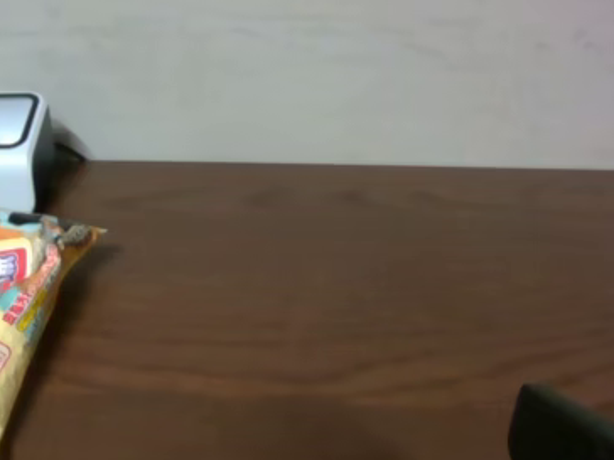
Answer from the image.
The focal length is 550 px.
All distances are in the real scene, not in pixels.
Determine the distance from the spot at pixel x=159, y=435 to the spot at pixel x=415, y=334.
approximately 18.1 cm

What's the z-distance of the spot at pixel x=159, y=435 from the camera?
approximately 28.5 cm

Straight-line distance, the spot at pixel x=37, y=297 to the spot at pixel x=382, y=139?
approximately 40.8 cm

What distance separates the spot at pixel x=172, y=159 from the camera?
approximately 60.4 cm

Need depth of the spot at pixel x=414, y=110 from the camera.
approximately 59.9 cm

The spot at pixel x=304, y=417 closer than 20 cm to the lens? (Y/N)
N

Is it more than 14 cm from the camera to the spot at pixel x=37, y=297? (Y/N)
Y

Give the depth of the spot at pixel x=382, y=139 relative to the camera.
approximately 61.2 cm

